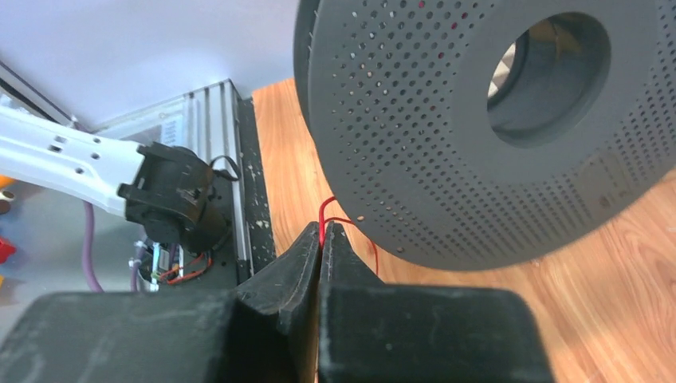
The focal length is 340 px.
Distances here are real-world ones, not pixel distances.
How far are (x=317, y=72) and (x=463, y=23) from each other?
0.050m

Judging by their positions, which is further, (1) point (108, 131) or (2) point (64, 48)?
(1) point (108, 131)

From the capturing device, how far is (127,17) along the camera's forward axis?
502 mm

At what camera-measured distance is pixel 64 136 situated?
30.9cm

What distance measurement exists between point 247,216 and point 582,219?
39.8cm

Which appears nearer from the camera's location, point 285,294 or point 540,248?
point 285,294

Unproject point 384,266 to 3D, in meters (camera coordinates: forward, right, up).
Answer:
(0.387, 0.057, -0.087)

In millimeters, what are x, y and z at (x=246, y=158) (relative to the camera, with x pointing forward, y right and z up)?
(538, -138, 49)

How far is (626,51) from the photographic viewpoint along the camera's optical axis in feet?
0.415

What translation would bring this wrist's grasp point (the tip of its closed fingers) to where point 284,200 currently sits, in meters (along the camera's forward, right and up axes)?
(0.313, -0.061, 0.003)

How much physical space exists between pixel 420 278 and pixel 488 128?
272mm

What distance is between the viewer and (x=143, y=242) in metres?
0.466

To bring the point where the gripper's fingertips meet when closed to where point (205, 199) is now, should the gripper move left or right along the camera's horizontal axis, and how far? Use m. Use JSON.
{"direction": "left", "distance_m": 0.133}

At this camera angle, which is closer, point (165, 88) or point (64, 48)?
point (64, 48)

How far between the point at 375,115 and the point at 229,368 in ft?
0.311

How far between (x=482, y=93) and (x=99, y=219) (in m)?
0.568

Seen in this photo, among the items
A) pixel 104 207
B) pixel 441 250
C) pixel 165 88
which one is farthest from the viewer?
pixel 165 88

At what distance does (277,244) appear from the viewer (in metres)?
0.431

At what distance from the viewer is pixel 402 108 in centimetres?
11.9

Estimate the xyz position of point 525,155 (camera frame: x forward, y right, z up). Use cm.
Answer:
(14.0, 7.8, 1.4)

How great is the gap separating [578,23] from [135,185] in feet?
1.122

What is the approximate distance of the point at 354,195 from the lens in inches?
5.26

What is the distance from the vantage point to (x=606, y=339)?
12.09 inches

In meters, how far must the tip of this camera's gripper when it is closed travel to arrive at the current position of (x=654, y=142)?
0.155

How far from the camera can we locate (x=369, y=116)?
0.387ft

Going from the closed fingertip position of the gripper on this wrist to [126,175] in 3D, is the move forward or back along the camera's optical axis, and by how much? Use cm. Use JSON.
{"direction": "forward", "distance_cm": 17.1}

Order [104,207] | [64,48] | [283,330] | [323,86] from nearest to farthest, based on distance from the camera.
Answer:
[283,330] → [323,86] → [104,207] → [64,48]
